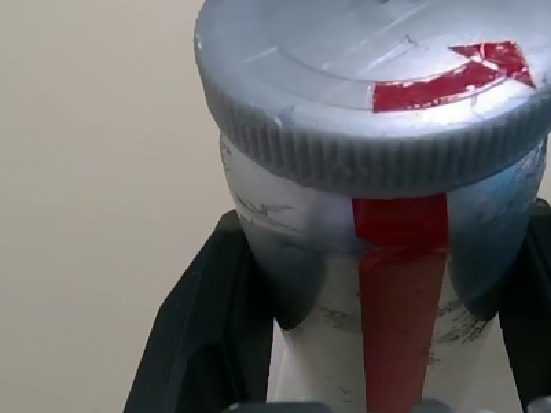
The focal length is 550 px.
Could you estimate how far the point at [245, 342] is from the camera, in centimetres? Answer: roughly 9.0cm
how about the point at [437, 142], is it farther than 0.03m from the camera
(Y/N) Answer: Y
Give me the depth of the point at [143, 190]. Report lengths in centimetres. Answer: roughly 38.5cm
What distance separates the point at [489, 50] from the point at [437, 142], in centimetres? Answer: roughly 1.6cm
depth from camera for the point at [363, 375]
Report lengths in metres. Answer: roughly 0.103m
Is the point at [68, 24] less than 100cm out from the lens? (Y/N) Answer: Y
